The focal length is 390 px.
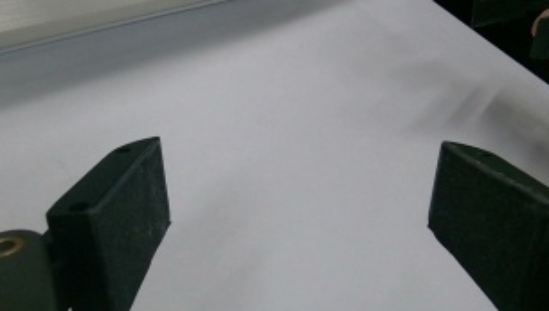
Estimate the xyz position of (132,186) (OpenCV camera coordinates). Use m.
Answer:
(-0.031, 0.007, 0.086)

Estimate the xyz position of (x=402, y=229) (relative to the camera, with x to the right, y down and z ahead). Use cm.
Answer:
(7.8, 4.5, 23.6)

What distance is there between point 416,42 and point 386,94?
11.9cm

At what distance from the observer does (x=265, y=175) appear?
227 millimetres

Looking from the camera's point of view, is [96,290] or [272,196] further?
[272,196]

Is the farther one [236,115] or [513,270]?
[236,115]

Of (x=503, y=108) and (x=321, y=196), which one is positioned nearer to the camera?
(x=321, y=196)

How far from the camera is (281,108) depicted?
0.27 meters

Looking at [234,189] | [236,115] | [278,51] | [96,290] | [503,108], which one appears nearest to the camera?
[96,290]

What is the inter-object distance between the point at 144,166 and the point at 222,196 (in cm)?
11.6

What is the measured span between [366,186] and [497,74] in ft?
0.91

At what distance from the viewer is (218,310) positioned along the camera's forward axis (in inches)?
6.64

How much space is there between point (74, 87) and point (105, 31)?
0.06 meters

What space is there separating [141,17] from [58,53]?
64 mm

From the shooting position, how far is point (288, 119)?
0.868 ft

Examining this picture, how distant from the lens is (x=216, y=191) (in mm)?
208

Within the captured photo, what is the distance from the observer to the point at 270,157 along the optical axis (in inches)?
9.34

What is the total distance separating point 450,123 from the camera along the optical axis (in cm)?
33.0

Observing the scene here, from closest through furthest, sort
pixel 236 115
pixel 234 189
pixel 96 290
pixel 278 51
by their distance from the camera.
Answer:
1. pixel 96 290
2. pixel 234 189
3. pixel 236 115
4. pixel 278 51

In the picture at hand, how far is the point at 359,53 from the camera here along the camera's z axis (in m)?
0.35

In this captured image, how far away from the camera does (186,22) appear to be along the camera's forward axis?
29.2cm

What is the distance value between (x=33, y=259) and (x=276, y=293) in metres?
0.13

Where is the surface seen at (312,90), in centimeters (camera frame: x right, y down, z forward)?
(2.8, -4.8, 29.3)
